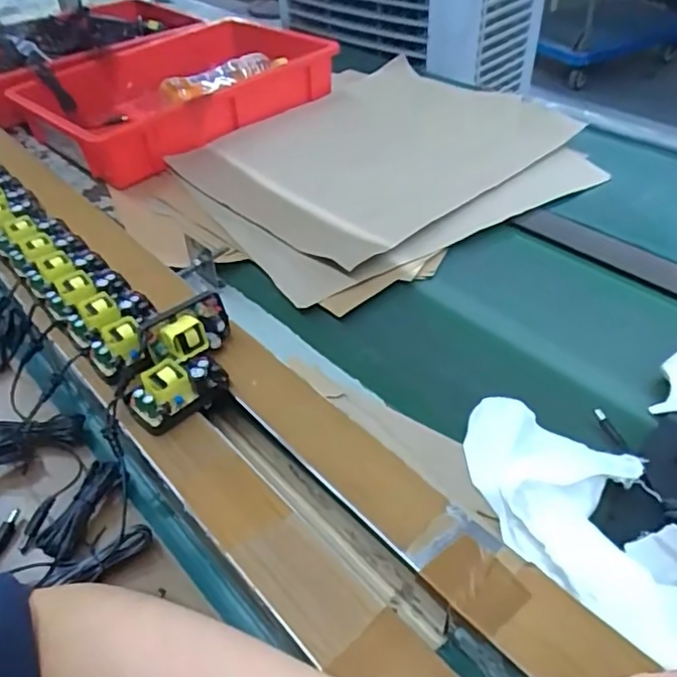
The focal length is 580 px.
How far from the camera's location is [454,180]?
3.452 feet

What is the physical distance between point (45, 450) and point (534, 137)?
851 millimetres

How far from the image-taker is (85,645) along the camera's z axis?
275 millimetres

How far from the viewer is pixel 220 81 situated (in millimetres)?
880

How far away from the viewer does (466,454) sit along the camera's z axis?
433 millimetres

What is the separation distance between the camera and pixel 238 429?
0.46m

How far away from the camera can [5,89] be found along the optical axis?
0.84 m

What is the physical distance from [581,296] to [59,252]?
521mm

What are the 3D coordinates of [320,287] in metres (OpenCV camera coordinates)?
(-0.018, -0.052, 0.595)

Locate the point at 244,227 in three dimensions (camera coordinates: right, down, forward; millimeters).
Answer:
(-110, -130, 679)

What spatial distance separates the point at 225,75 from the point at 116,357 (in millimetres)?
603

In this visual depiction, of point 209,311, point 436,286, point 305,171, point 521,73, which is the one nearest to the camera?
point 209,311

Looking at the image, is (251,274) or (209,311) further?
(251,274)

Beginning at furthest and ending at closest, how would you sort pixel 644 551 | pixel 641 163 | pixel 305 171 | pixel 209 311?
pixel 305 171 > pixel 641 163 > pixel 209 311 > pixel 644 551

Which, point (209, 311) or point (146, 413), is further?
point (209, 311)

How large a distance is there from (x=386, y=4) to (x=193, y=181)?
2.510 feet

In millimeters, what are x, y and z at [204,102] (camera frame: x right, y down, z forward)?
(-185, -326, 802)

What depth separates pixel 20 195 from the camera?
0.60 m

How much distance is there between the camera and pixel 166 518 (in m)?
0.40

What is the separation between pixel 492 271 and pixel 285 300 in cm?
23.0

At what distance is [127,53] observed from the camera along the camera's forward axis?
37.83 inches

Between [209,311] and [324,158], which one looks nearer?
[209,311]

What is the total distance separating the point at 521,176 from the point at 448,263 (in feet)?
0.60
